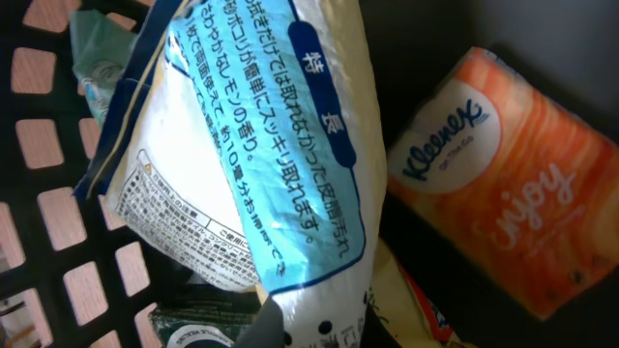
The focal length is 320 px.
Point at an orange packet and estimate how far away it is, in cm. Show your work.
Pixel: (504, 168)
Endpoints: (463, 252), (575, 118)
Size in the image = √((575 - 463)² + (252 - 118)²) = 175 px
Physical size ≈ 4.9 cm
Depth = focal length × physical size / size in the image = 320 × 4.9 / 175 = 9.0 cm
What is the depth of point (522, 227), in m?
0.09
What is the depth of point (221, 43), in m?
0.06
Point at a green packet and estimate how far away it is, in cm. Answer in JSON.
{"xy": [102, 42], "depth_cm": 12.1}
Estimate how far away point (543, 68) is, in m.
0.10
